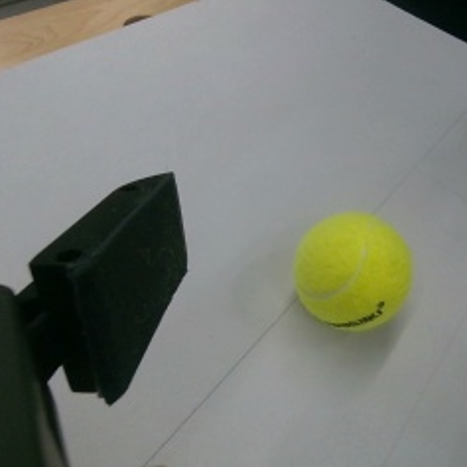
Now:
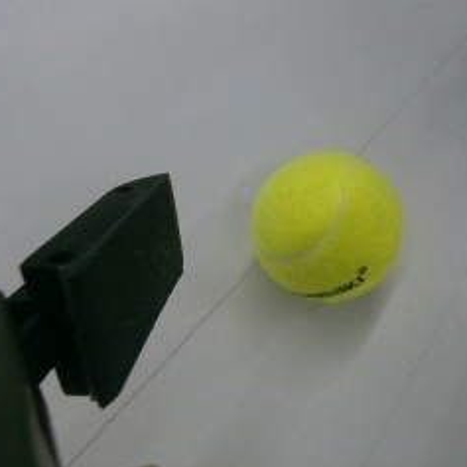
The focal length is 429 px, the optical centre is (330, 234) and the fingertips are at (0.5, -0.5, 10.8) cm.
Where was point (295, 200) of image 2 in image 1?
[329, 251]
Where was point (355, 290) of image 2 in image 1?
[375, 321]
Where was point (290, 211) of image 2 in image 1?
[325, 259]
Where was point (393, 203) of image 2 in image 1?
[404, 253]
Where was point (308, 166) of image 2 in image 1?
[338, 224]
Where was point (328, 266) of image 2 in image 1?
[354, 301]
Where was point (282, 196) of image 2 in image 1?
[319, 247]
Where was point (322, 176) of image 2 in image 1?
[349, 232]
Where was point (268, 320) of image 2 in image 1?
[305, 347]
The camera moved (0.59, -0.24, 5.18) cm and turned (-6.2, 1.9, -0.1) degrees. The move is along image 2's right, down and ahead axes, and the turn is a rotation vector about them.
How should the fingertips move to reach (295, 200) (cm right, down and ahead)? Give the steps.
Same point in image 1: (329, 251)
Lens distortion: small
Without the rotation = (329, 251) rotated by (6.2, -1.9, 0.1) degrees = (315, 205)
Parallax in x = 315 - 295 = 20 px
Pixels from centre = 315 - 330 = -15 px
Depth = (focal length * move right - pixels from centre * move ahead) / parallax = (429 * 0.59 - (-15) * 5.18) / 20 = (253.11 - (-77.7)) / 20 = 330.81 / 20 = 16.5 cm
Right of the camera = (x - centre x) * depth / focal length = (295 - 330) * 16.5 / 429 = -1.3 cm
Down from the camera = (y - centre y) * depth / focal length = (200 - 234) * 16.5 / 429 = -1.3 cm
From the fingertips = (right, down, depth) - fingertips = (-1.3, -1.3, 16.5) - (0.5, -0.5, 10.8) = (-1.8, -0.8, 5.7) cm
Would the fingertips close on that exact spot? no
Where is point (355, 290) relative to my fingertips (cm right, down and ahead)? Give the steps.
Same point in image 1: (375, 321)
Lens distortion: small
Without the rotation = (375, 321) rotated by (6.2, -1.9, 0.1) degrees = (360, 273)
Parallax in y = 273 - 290 = -17 px
Pixels from centre = 273 - 234 = 39 px
Depth = (focal length * move down - pixels from centre * move ahead) / parallax = (429 * (-0.24) - 39 * 5.18) / (-17) = (-102.96 - 202.02) / (-17) = -304.98 / (-17) = 17.9 cm
Right of the camera = (x - centre x) * depth / focal length = (355 - 330) * 17.9 / 429 = 1.0 cm
Down from the camera = (y - centre y) * depth / focal length = (290 - 234) * 17.9 / 429 = 2.3 cm
From the fingertips = (right, down, depth) - fingertips = (1.0, 2.3, 17.9) - (0.5, -0.5, 10.8) = (0.5, 2.8, 7.1) cm
Would the fingertips close on that exact spot? no
